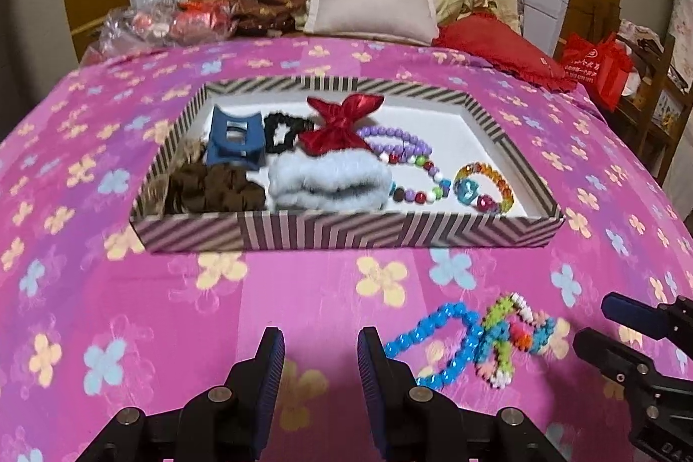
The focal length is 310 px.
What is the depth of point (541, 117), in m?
0.407
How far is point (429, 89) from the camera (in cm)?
32.4
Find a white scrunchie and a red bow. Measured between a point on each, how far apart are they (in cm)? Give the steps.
White scrunchie: at (348, 179), depth ~ 20.0 cm
Red bow: at (336, 134), depth ~ 26.8 cm
Offset in the image plane ~ 6.1 cm
Depth offset = 26.8 - 20.0 = 6.8 cm
Straight-line distance = sqrt(offset in the image plane**2 + depth offset**2) = sqrt(6.1**2 + 6.8**2) = 9.1 cm
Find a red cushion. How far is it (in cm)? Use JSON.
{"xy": [481, 34], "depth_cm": 59.5}
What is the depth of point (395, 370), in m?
0.089
